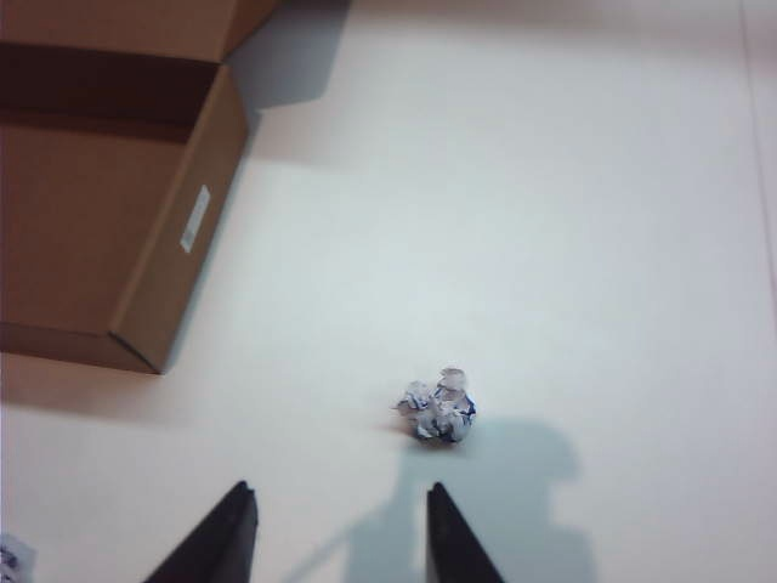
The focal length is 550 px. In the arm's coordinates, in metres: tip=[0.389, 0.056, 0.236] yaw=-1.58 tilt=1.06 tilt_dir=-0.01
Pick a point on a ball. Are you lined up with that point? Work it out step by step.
Ball: pixel (438, 408)
Where the gripper would land, going straight down: (380, 567)
Error right in the image ≈ 0.029 m
Error up in the image ≈ 0.073 m
Image right, in the arm's axes = (cos(yaw), sin(yaw)) = (cos(-1.58), sin(-1.58)) = (-0.009, -1.000)
Image up, in the arm's axes = (-sin(yaw), cos(yaw)) = (1.000, -0.009)
Move = error right × image right + error up × image up = 0.029 × (-0.009, -1.000) + 0.073 × (1.000, -0.009) = (0.073, -0.030) m
New position = tip + move = (0.389, 0.056) + (0.073, -0.030) = (0.462, 0.026) m
Distance to move = √(0.073² + (-0.030)²) = 0.079 m
Lined up (within 0.02 m)? 0.079 ≥ 0.02, so no
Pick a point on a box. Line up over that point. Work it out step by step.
Box: pixel (109, 182)
Where the gripper would land, going straight down: (380, 567)
Error right in the image ≈ -0.193 m
Error up in the image ≈ 0.233 m
Image right, in the arm's axes = (cos(yaw), sin(yaw)) = (cos(-1.58), sin(-1.58)) = (-0.009, -1.000)
Image up, in the arm's axes = (-sin(yaw), cos(yaw)) = (1.000, -0.009)
Move = error right × image right + error up × image up = -0.193 × (-0.009, -1.000) + 0.233 × (1.000, -0.009) = (0.235, 0.191) m
New position = tip + move = (0.389, 0.056) + (0.235, 0.191) = (0.624, 0.247) m
Distance to move = √(0.235² + 0.191²) = 0.303 m
Lined up already (within 0.02 m)? 0.303 ≥ 0.02, so no
